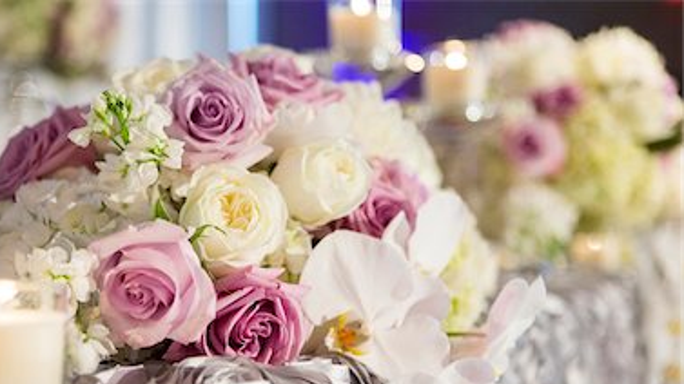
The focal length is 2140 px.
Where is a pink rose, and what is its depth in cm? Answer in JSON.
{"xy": [253, 319], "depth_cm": 122.1}
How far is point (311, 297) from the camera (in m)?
1.26
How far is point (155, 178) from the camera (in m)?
1.21
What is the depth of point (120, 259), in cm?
119.3
